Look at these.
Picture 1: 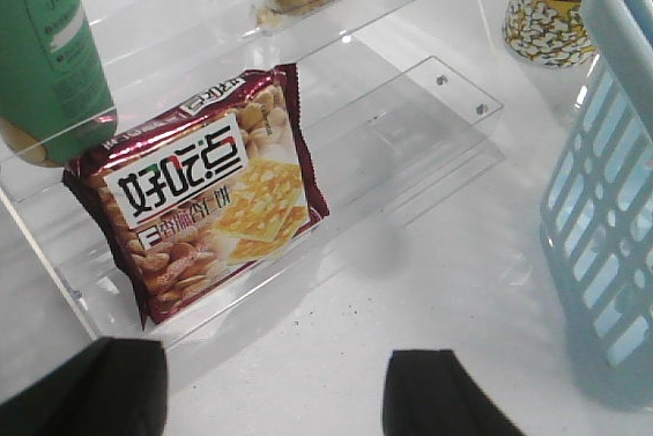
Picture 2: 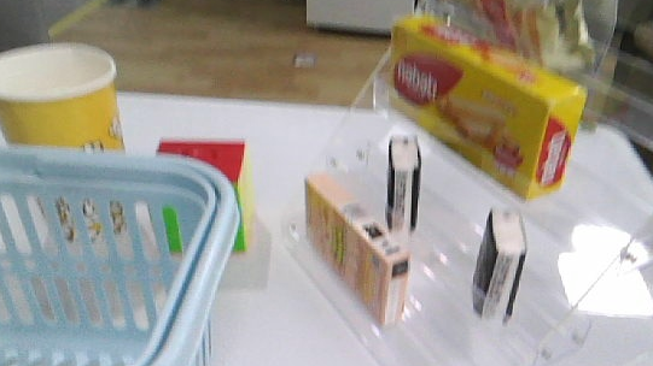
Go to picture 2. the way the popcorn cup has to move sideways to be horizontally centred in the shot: right.
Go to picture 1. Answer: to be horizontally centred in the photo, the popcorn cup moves left.
